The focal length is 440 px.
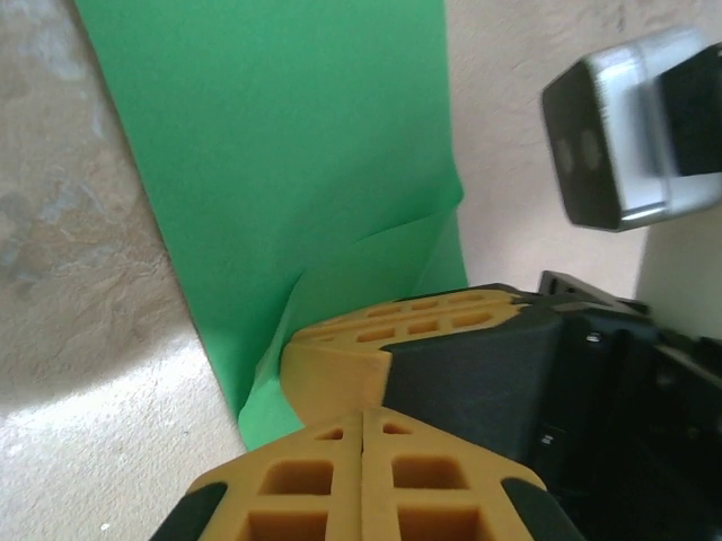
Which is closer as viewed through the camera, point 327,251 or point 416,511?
point 416,511

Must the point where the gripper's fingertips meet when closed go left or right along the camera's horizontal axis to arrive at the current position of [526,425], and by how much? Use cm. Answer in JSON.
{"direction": "right", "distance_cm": 3.6}

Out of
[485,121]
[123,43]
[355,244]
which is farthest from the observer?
[485,121]

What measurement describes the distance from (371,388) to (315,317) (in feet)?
0.13

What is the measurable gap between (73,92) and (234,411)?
84 millimetres

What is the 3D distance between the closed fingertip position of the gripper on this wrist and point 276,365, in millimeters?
39

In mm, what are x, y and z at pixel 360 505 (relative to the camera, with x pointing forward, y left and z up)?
(58, -1, -32)

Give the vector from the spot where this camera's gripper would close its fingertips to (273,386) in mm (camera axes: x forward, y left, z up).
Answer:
(32, 25, 0)

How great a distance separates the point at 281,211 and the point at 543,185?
0.445 ft

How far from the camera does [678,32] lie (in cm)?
8.5

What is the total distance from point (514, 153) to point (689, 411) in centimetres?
11.7

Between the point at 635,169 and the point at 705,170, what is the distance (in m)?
0.01

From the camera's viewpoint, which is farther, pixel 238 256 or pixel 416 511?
pixel 238 256

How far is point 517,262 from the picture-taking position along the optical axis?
0.20 metres

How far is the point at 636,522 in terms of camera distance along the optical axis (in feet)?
0.28

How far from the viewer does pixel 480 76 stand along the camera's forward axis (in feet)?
0.49

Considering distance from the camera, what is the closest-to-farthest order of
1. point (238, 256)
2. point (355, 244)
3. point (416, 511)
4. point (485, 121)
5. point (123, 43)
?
point (416, 511), point (123, 43), point (238, 256), point (355, 244), point (485, 121)

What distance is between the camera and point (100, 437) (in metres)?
0.10

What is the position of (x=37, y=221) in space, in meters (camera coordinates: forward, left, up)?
(0.079, 0.058, 0.008)

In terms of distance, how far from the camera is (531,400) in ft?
0.30

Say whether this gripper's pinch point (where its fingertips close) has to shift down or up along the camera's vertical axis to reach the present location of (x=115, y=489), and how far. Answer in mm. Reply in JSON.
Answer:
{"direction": "down", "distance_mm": 19}

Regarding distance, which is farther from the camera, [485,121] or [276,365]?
[485,121]

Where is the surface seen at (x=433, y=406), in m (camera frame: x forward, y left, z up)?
(0.095, -0.017, -0.030)

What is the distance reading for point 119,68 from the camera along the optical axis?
0.265 feet

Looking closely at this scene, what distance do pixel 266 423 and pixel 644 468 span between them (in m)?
0.09

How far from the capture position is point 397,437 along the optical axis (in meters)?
0.08

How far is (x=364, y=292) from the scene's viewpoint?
140 millimetres
